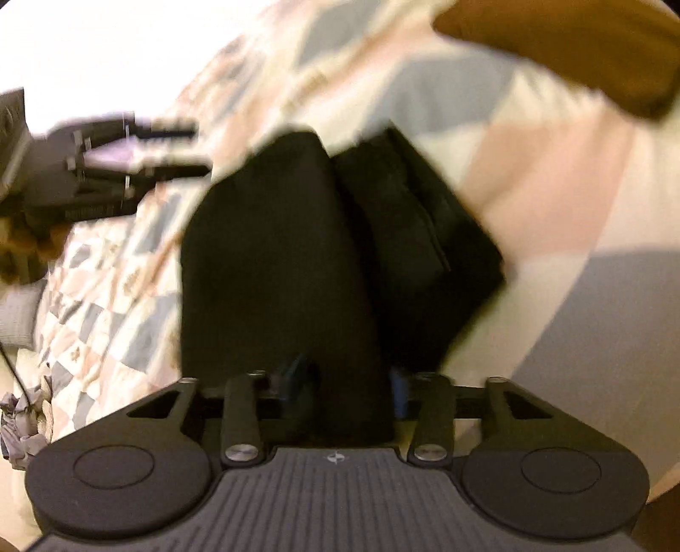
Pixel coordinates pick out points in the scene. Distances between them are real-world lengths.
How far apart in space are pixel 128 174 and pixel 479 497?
252mm

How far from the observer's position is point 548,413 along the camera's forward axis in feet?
0.211

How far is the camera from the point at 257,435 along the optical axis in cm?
6.2

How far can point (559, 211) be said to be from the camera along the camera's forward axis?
5.64 inches

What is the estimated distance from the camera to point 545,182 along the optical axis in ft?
0.513

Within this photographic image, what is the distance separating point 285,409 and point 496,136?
21.7 centimetres

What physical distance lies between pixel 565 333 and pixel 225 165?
0.469 m

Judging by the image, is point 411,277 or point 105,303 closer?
point 411,277

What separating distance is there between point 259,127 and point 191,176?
0.786 ft

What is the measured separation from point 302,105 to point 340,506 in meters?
0.406

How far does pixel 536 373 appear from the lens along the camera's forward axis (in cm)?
12.3

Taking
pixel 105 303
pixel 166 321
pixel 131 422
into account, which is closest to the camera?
pixel 131 422

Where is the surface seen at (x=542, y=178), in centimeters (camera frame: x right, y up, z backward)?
(12.5, 6.7, -15.8)

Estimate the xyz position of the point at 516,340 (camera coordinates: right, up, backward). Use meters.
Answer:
(0.085, -0.026, -0.134)

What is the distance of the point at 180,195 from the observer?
49.3cm

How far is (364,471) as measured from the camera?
52 millimetres

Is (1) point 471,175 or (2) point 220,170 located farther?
(2) point 220,170

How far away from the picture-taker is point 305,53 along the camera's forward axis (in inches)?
14.66

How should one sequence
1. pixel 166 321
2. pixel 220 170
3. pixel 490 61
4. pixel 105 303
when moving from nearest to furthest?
pixel 490 61
pixel 166 321
pixel 220 170
pixel 105 303

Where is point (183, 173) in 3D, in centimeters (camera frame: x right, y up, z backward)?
(-11.8, 8.7, -21.1)

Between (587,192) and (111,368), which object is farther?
(111,368)

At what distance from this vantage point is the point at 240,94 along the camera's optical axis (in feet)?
1.530

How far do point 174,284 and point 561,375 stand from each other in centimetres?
41.1
